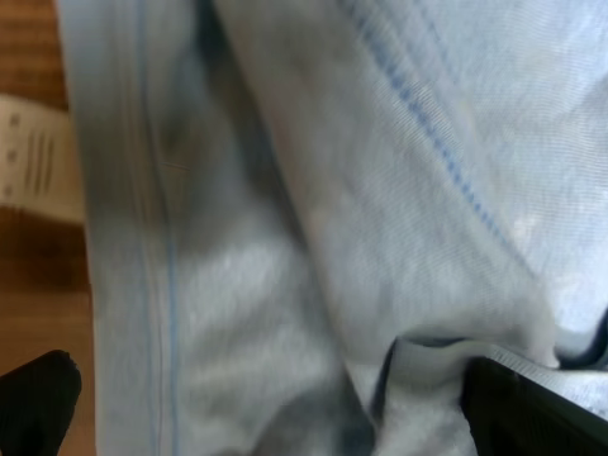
Q: What is the distance between the camera and the spot at pixel (413, 378) (cm)? No need to be exact.
A: 11 centimeters
Q: How far does the camera sit from the spot at pixel (47, 290) (cm)? No need to be exact.
A: 11 centimeters
Q: The spot at pixel (19, 33) closer than 20 centimeters to the lens?
A: Yes
Q: Which is closer to where the photo was taken from, the spot at pixel (141, 259) or the spot at pixel (10, 403)?
A: The spot at pixel (10, 403)
Q: From where this photo was taken, how far away is the spot at pixel (44, 127) (cm)? No need to be exact.
A: 9 centimeters
